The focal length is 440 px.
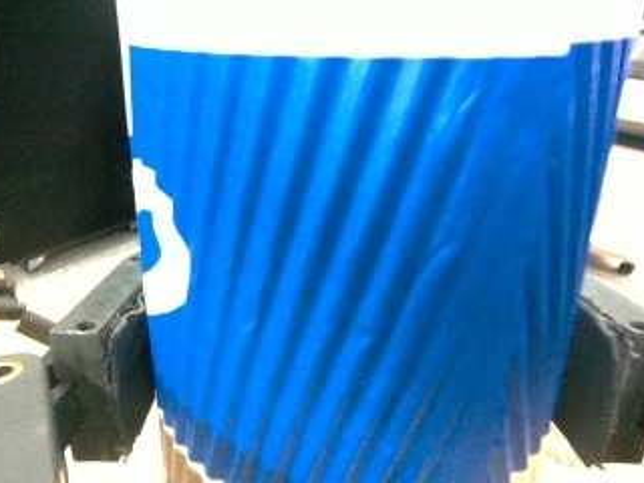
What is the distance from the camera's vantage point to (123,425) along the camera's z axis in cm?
6.9

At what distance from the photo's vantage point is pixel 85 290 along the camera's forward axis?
21.72 inches

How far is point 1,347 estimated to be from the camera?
0.445 metres

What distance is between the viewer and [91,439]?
68 mm

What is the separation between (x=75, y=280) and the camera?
0.567 metres

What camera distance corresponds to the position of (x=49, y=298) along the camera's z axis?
0.535 m
